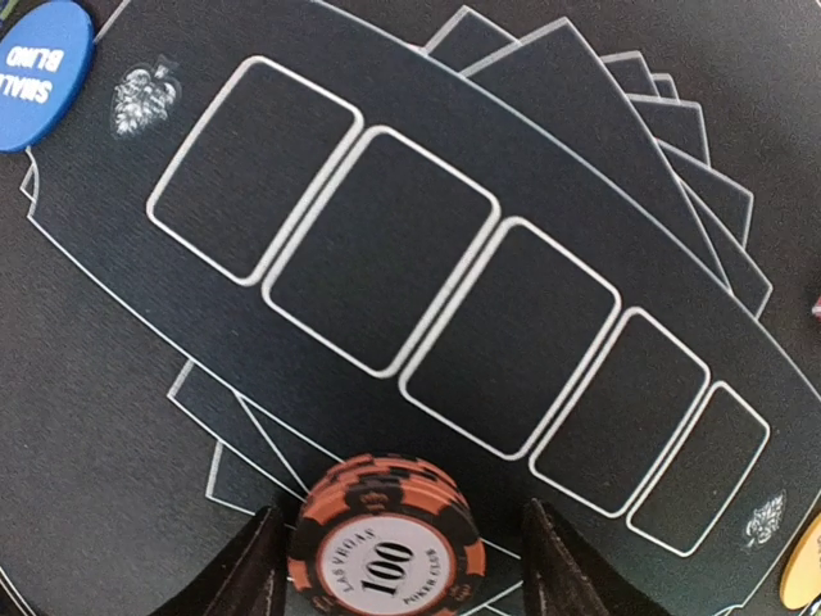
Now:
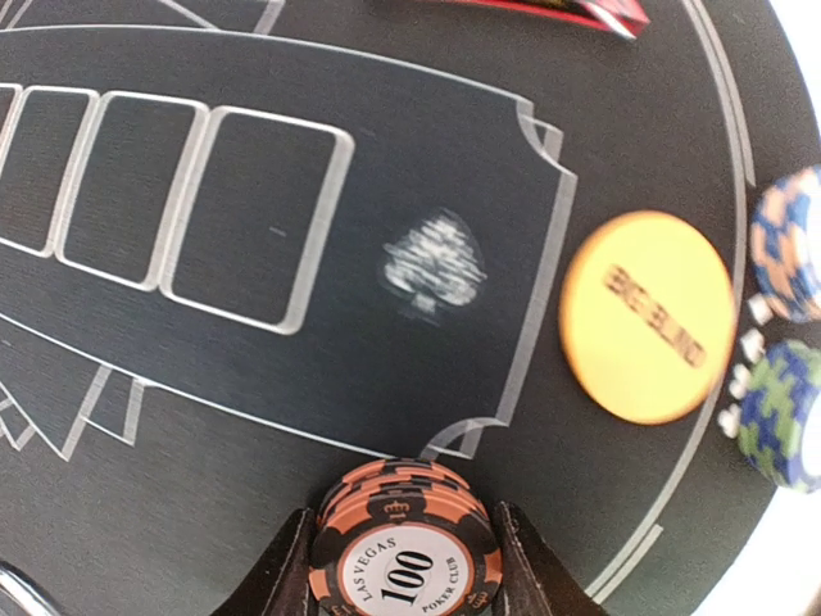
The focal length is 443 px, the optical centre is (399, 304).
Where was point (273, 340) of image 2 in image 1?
[677, 560]
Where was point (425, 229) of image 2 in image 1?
[772, 501]
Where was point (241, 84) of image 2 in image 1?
[737, 366]
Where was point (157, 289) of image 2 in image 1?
[623, 518]
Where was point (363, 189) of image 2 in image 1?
[761, 471]
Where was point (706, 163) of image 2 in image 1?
out of view
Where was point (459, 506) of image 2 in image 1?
moved
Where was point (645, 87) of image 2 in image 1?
out of view
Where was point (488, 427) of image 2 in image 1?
[735, 608]
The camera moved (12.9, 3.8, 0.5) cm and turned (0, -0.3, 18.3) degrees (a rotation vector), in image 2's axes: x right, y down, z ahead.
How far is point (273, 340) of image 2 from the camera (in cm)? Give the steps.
Match in image 1: (677, 560)
Lens distortion: too large to triangulate
Estimated depth ≈ 9.2 cm
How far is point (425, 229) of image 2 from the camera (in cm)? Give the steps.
Match in image 1: (772, 501)
Lens distortion: too large to triangulate
Estimated depth ≈ 9.2 cm
